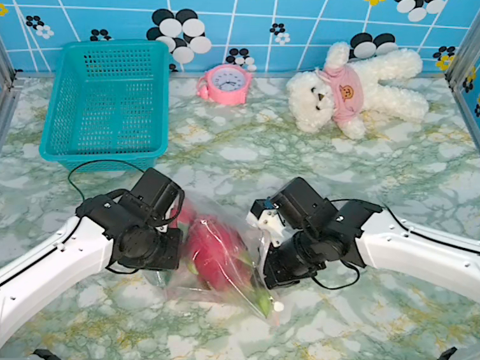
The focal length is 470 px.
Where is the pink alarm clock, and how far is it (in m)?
(225, 84), 1.178 m
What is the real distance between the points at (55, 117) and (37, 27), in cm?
26.8
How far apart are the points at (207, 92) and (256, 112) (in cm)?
13.2
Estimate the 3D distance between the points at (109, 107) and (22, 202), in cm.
30.2
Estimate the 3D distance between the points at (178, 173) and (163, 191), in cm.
36.4
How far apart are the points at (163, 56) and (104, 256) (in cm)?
64.9
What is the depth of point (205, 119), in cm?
114.0
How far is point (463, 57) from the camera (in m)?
1.185
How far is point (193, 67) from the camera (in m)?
1.258
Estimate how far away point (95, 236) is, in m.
0.558
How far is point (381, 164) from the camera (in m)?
1.051
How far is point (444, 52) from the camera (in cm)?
120.6
